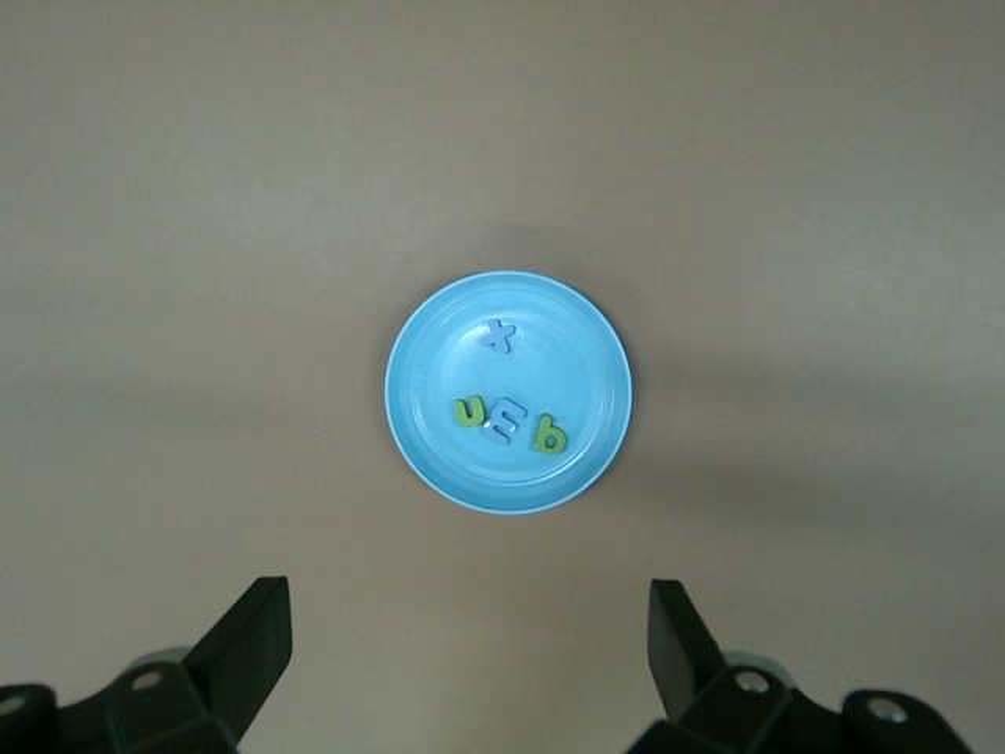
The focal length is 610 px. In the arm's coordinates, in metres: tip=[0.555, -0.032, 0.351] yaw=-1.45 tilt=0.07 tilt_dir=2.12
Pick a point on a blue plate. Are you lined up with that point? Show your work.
Blue plate: at (507, 388)
Spot straight below the gripper: (522, 409)
Error right in the image ≈ -0.011 m
Error up in the image ≈ 0.016 m
Image right, in the arm's axes = (cos(yaw), sin(yaw)) = (cos(-1.45), sin(-1.45)) = (0.121, -0.993)
Image up, in the arm's axes = (-sin(yaw), cos(yaw)) = (0.993, 0.121)
Move = error right × image right + error up × image up = -0.011 × (0.121, -0.993) + 0.016 × (0.993, 0.121) = (0.015, 0.013) m
Target = tip + move = (0.555, -0.032) + (0.015, 0.013) = (0.570, -0.019) m
Distance to move = √(0.015² + 0.013²) = 0.01985 m
Lined up (within 0.02 m)? 0.01985 < 0.02, so yes
